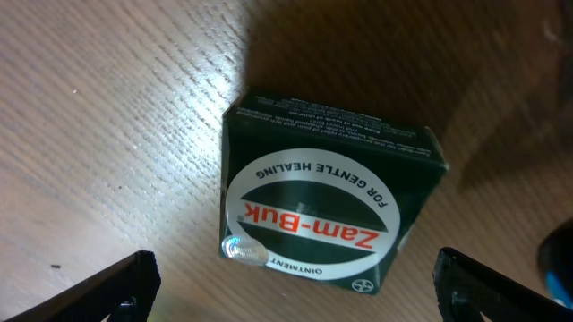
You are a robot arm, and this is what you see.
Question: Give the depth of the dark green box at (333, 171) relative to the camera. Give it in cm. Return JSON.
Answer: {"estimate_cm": 8.1}

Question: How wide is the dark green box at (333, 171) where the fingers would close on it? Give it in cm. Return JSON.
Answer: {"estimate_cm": 5.9}

